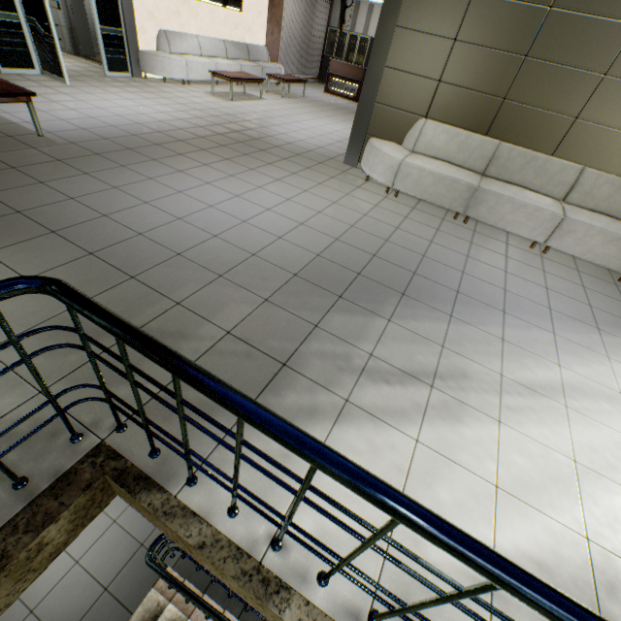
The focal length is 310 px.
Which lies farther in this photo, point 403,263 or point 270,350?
point 403,263

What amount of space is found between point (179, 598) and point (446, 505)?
11.7ft

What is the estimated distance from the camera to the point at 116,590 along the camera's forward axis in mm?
3682

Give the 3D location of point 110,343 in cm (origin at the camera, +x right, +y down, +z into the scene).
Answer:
(-134, 22, 208)

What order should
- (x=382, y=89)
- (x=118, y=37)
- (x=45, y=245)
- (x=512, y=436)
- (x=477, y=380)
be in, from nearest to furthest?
(x=512, y=436)
(x=477, y=380)
(x=45, y=245)
(x=382, y=89)
(x=118, y=37)

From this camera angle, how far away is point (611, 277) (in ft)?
14.8

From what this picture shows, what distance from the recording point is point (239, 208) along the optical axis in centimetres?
390

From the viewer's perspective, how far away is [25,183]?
3359mm

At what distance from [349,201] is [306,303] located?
8.70ft

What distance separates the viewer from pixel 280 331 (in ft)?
8.06

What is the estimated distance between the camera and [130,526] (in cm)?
414

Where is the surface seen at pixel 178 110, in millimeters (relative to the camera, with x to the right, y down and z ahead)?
(-2911, -4404, 6824)

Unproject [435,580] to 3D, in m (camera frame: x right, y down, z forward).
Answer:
(0.58, 1.27, 1.46)

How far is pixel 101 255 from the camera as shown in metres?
2.72

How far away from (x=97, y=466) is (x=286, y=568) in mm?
1032

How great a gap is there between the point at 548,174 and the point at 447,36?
2.53 m

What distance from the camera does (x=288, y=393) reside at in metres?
2.05

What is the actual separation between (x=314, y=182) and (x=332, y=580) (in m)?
4.95

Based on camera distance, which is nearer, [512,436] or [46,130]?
[512,436]

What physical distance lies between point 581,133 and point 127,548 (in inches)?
330

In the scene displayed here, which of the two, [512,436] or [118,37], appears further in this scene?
[118,37]

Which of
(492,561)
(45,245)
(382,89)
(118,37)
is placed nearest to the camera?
(492,561)

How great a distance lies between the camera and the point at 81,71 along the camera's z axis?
7.83m
